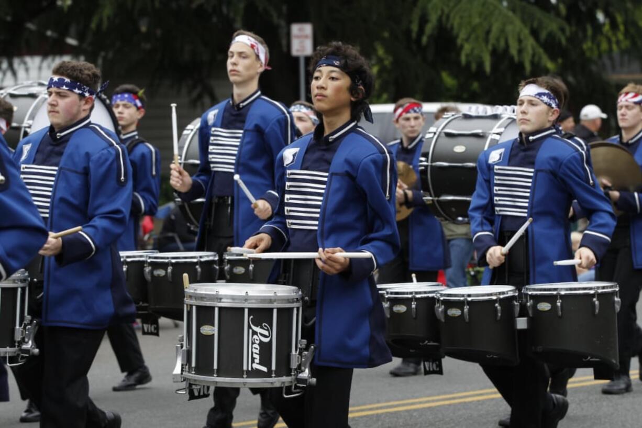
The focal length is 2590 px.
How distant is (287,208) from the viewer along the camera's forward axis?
1164cm

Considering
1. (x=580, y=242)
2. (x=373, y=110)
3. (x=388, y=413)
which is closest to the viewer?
(x=580, y=242)

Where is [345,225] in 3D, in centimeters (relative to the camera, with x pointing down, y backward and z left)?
(5, -1118, -11)

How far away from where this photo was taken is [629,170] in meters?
16.9

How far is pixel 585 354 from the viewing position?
40.1ft

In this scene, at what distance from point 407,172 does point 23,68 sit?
20.9 metres

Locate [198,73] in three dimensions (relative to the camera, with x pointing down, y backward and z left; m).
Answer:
(-2.05, -37.89, 1.79)

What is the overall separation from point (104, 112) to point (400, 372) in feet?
16.4

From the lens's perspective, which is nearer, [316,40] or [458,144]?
[458,144]

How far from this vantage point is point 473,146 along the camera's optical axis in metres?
17.7

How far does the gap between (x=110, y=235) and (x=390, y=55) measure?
79.3 ft

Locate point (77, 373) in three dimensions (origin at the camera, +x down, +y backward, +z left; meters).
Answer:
(0.74, -11.96, 1.12)

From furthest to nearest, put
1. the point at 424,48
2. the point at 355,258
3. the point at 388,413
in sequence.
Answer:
1. the point at 424,48
2. the point at 388,413
3. the point at 355,258

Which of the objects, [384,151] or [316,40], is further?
[316,40]

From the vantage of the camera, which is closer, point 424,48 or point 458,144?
point 458,144

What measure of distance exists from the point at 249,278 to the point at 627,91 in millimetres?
4087

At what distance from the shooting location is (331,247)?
11.1m

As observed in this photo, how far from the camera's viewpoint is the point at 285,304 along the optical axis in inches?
417

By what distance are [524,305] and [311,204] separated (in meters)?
1.60

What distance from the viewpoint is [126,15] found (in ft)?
114

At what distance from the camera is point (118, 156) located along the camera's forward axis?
40.6ft

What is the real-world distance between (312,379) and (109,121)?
547 cm

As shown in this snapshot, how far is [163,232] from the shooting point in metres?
30.4
